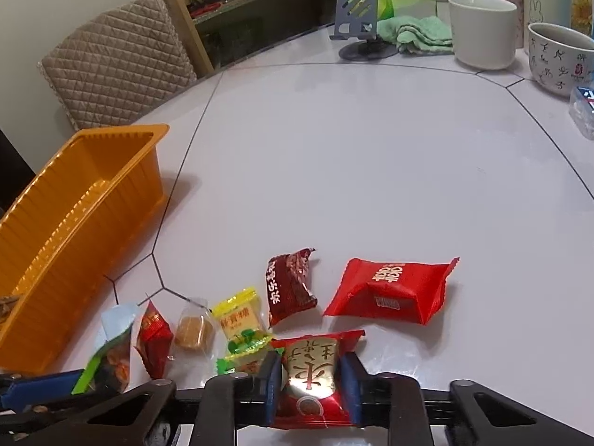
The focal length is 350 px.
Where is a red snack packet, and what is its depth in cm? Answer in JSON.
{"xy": [393, 291], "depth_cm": 17.2}
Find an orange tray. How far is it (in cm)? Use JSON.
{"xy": [38, 248], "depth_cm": 34.0}
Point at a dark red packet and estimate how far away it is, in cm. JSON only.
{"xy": [289, 295], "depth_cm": 20.7}
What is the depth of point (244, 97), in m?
0.416
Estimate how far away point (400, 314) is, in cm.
18.0
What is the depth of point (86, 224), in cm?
23.6
